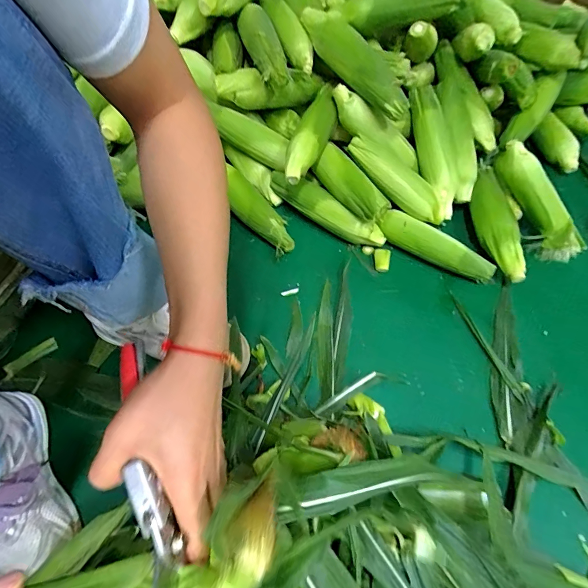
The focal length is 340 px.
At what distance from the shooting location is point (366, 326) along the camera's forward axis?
541 mm

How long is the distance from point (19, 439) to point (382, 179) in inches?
23.71

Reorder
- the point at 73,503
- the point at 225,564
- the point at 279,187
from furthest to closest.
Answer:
the point at 279,187, the point at 73,503, the point at 225,564

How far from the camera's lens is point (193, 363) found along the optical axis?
23.5 centimetres

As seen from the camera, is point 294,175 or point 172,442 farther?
point 294,175

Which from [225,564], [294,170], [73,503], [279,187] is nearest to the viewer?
[225,564]

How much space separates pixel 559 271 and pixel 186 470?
2.211 feet

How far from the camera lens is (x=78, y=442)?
442 mm

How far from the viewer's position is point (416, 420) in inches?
18.73

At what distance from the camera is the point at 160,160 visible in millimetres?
265

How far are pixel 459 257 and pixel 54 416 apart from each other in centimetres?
63.1

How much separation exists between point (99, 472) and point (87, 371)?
0.316 m

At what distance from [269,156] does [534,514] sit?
640 millimetres

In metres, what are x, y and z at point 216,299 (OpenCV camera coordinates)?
(-0.058, 0.004, 0.256)

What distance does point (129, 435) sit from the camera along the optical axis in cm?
21.5

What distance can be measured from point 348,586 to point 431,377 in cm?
28.8

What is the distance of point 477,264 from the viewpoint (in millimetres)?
561

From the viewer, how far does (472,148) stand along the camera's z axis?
63.2 cm

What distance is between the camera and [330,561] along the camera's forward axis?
31.0cm

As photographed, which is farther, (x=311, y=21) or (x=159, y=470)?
(x=311, y=21)

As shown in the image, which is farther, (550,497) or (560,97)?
(560,97)

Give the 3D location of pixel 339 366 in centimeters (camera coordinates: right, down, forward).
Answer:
(6.8, 10.8, 51.1)

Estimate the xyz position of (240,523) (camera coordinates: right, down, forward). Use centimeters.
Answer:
(-3.3, 14.2, 21.3)
